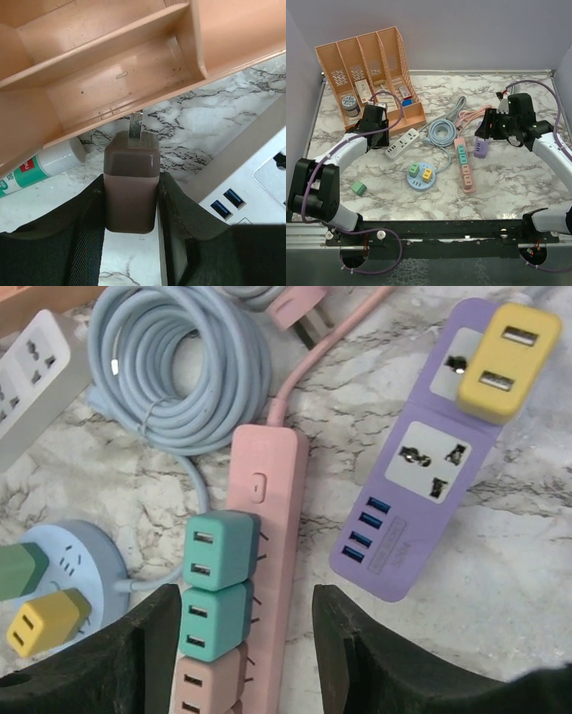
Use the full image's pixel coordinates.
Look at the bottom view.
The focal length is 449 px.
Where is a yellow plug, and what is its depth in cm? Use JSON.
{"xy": [509, 348], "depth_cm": 17.4}
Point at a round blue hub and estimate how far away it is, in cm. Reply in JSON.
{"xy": [85, 556], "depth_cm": 34.0}
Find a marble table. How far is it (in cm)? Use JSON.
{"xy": [571, 554], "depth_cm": 23.8}
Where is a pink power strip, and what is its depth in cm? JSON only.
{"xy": [270, 492], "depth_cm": 27.4}
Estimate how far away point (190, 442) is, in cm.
28.9
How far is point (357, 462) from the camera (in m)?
0.278
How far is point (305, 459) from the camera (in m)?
0.280
